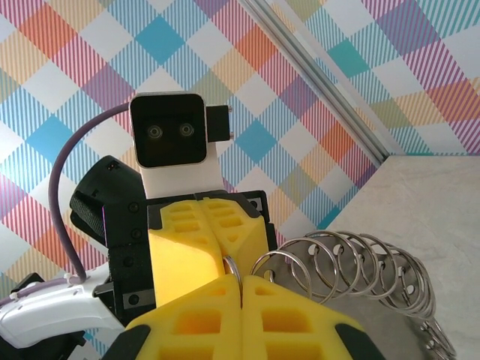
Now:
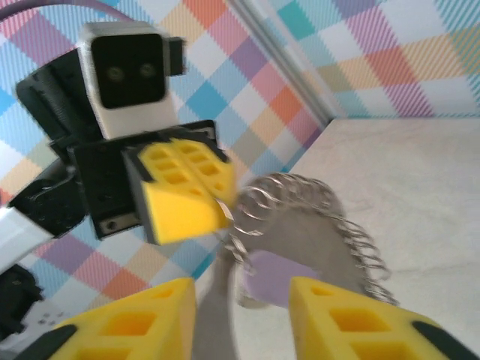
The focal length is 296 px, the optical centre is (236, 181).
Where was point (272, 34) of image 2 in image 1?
[322, 73]
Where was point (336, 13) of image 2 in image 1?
[392, 49]
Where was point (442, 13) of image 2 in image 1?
out of view
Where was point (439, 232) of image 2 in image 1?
out of view
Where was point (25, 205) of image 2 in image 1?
moved
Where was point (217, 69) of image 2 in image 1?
[266, 108]
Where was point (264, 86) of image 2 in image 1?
[314, 123]
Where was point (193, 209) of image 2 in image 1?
moved
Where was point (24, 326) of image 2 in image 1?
out of view
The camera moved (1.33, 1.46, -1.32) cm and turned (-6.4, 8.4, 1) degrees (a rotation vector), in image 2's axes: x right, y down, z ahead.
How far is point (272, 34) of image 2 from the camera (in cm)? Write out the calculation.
In image 1: (322, 73)
Lens distortion: small
Without the rotation = (322, 73) rotated by (6.4, -8.4, -1) degrees = (277, 37)
Disparity in x = 277 - 272 = 5 px, too small to triangulate
Depth ≈ 79.7 cm
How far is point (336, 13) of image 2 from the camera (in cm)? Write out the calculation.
In image 1: (392, 49)
Lens distortion: small
Without the rotation = (392, 49) rotated by (6.4, -8.4, -1) degrees = (345, 15)
Disparity in x = 345 - 336 = 9 px, too small to triangulate
Depth ≈ 59.9 cm
